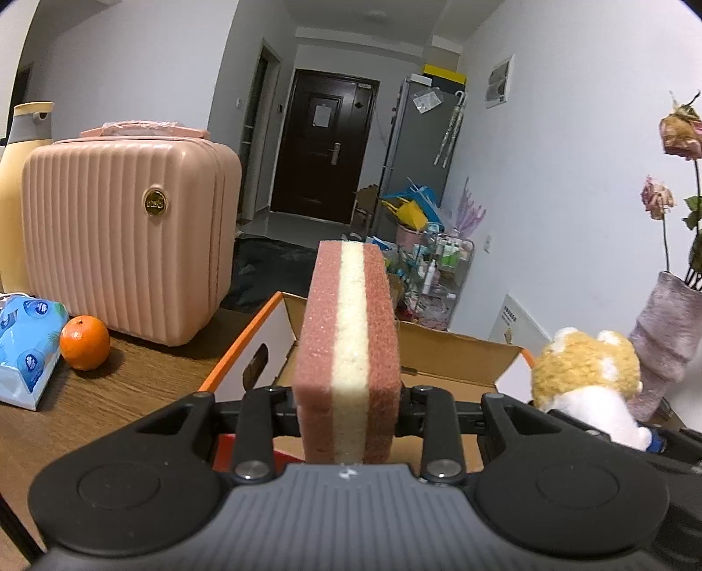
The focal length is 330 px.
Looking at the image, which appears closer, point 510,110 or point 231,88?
point 510,110

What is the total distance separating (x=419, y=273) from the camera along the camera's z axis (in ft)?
6.780

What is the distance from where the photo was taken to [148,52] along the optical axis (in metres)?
1.785

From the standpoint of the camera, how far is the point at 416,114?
2.450 m

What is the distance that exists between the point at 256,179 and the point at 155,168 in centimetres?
367.7

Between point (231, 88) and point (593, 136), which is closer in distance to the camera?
point (593, 136)

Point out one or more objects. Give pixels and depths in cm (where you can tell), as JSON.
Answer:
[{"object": "grey collar", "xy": [30, 129]}, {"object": "gold badge", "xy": [155, 202], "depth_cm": 26.5}, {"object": "brown wooden tabletop", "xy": [132, 387], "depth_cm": 27.6}, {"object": "round orange fruit", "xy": [84, 341], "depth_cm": 25.5}, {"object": "blue plastic tissue pack", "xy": [26, 347]}]

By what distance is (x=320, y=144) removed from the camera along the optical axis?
13.663 feet

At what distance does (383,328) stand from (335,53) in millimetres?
4750

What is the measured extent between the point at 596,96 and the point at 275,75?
3538 millimetres

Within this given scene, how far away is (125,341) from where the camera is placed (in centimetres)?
33.5

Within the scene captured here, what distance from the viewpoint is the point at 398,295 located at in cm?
202.3

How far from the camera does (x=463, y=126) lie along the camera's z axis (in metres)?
2.341

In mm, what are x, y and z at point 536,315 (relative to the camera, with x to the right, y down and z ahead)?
(707, 84, 1100)

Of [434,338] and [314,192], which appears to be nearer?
[434,338]

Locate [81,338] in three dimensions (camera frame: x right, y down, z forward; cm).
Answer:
(-27.7, 4.7, 25.4)

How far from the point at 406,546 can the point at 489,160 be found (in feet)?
6.939

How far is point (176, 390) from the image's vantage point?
0.293 metres
